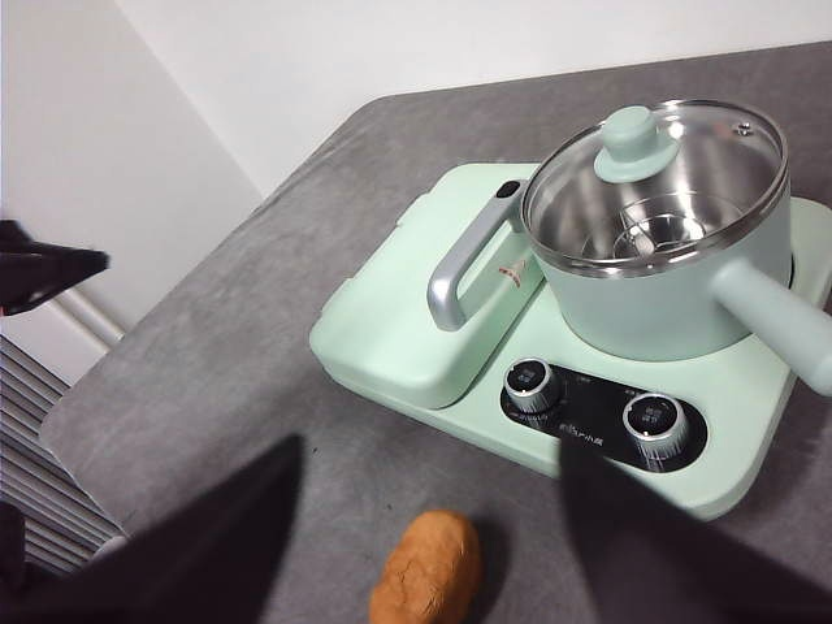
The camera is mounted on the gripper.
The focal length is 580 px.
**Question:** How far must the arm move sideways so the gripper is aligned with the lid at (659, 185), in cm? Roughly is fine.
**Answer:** right 15

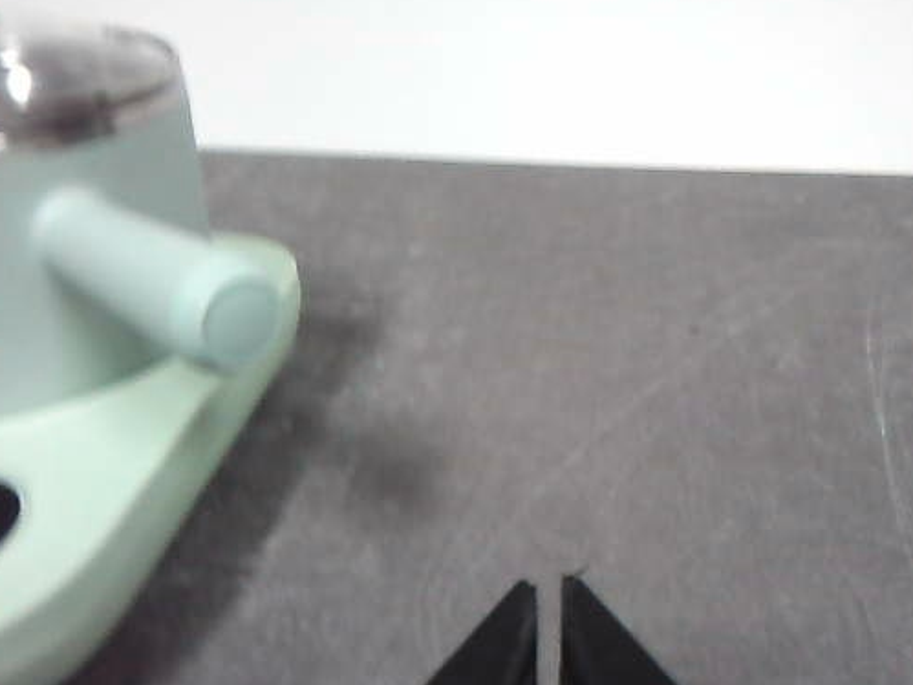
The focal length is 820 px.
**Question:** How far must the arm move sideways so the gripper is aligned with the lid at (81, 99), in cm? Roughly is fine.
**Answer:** left 14

